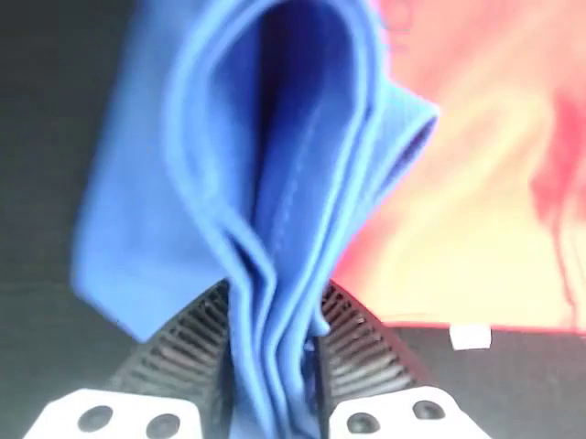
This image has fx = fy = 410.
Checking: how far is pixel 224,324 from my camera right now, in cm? 9.9cm
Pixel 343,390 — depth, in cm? 8.2cm
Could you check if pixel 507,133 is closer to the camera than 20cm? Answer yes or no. yes
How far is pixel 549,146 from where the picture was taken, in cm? 15.7cm
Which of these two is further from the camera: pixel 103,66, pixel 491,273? pixel 103,66
